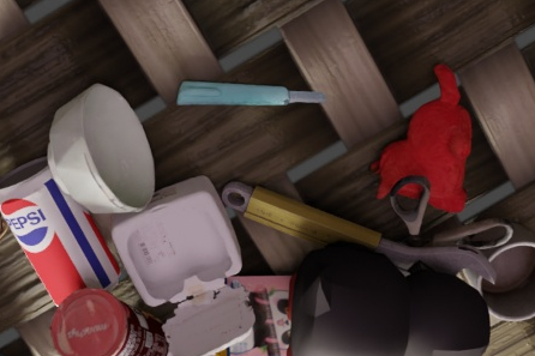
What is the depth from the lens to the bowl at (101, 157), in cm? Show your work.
Edge pixels: (98, 83), (98, 214)
Actual span across the view ≈ 11.8 cm
Span in the image = 214 − 83 = 131 px
Focal length ≈ 1100 px
Distance = focal length × actual span ÷ span in the image = 1100 × 11.8 ÷ 131 = 99.1 cm
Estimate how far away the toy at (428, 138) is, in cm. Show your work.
Edge pixels: (444, 64), (430, 206)
Actual span across the view ≈ 13.4 cm
Span in the image = √((444 − 430)² + (206 − 64)²) = 143 px
Distance = focal length × actual span ÷ span in the image = 1100 × 13.4 ÷ 143 = 103.1 cm
